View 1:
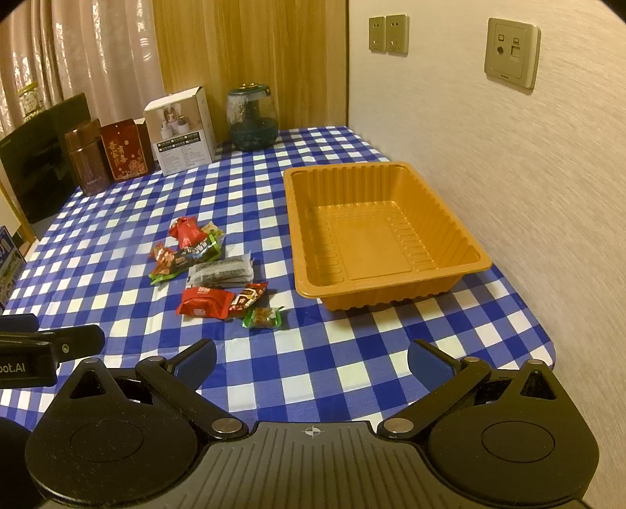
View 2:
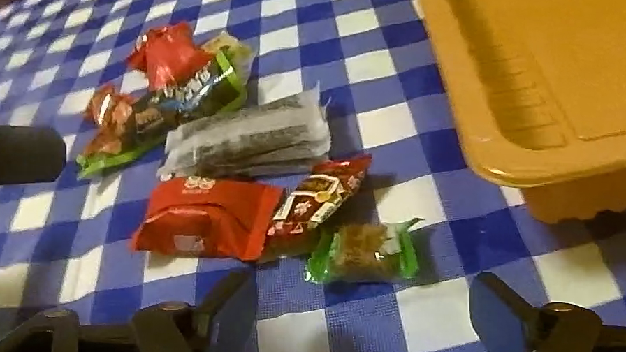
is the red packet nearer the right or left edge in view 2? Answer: left
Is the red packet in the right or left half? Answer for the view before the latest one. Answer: left
